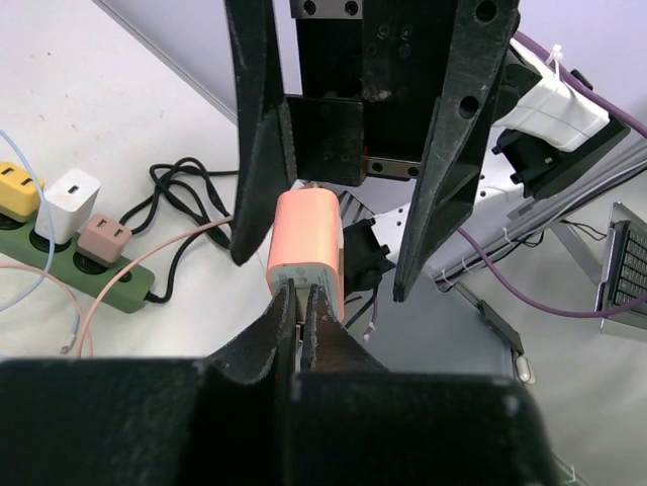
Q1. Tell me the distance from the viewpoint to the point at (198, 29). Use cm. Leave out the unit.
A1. 76.0

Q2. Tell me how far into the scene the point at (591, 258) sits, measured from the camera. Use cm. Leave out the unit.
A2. 74.7

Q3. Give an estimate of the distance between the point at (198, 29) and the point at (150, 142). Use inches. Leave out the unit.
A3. 11.9

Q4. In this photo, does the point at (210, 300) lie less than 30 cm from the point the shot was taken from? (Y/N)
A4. N

